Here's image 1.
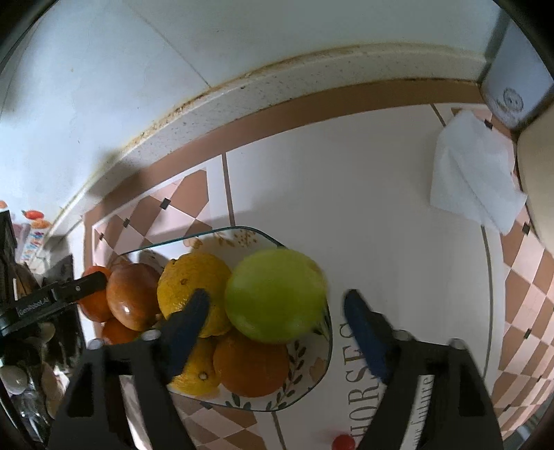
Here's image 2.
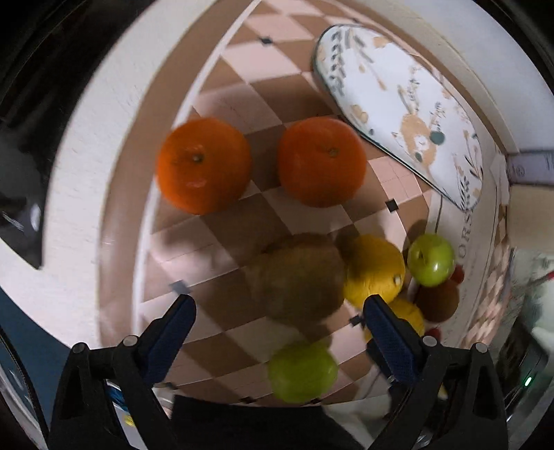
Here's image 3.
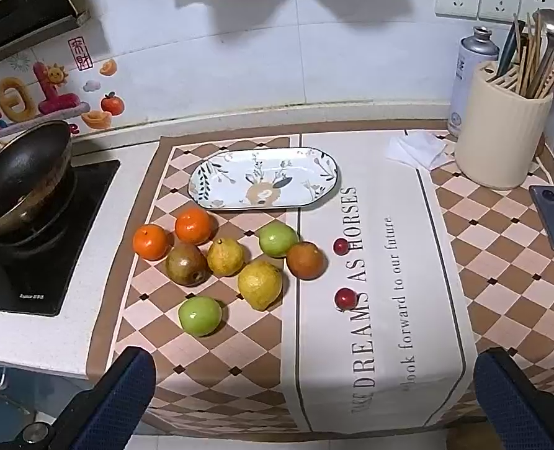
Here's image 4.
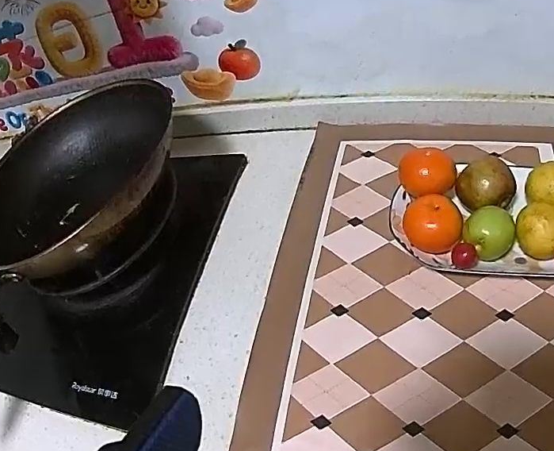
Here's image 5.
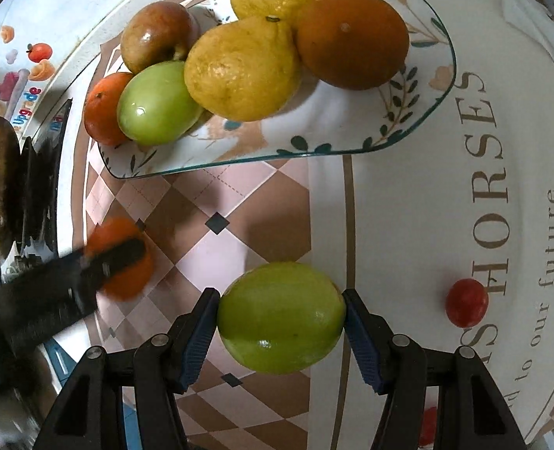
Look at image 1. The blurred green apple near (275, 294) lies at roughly 4.2 inches from the camera.
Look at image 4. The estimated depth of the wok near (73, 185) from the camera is 26.0 inches.
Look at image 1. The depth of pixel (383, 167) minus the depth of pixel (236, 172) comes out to -1.6 inches.
